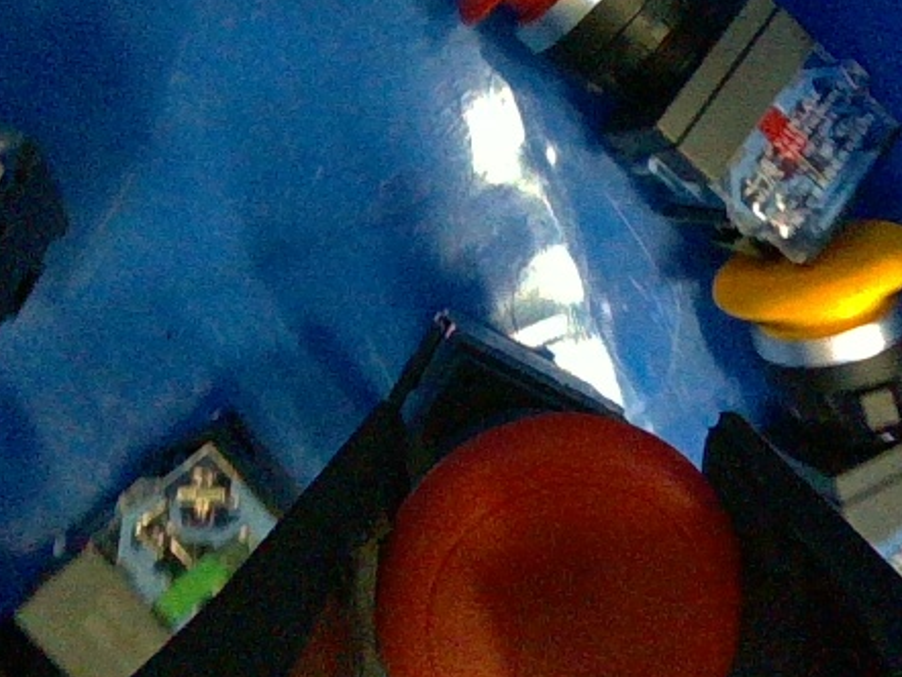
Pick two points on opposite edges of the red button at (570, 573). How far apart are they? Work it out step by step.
True size ≈ 3.5 cm
Opposite edges: (380, 573), (739, 573)
Size in pixels = 739 - 380 = 359 px
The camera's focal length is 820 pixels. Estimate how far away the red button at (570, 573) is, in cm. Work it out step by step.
Distance from the camera = focal length * true size / size in pixels = 820 * 3.5 / 359 = 8.0 cm
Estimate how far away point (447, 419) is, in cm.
12.1
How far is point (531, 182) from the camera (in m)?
0.157
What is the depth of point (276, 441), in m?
0.151
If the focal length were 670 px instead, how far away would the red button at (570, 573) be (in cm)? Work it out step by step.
Distance from the camera = focal length * true size / size in pixels = 670 * 3.5 / 359 = 6.5 cm
